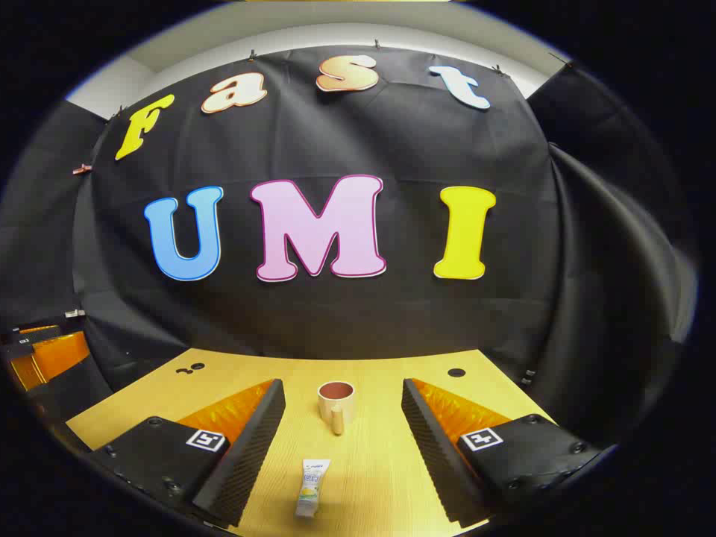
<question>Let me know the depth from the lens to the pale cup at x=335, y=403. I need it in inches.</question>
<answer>15.7</answer>
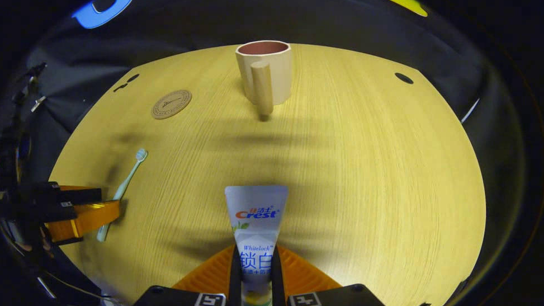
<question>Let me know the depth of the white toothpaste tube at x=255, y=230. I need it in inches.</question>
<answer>4.6</answer>
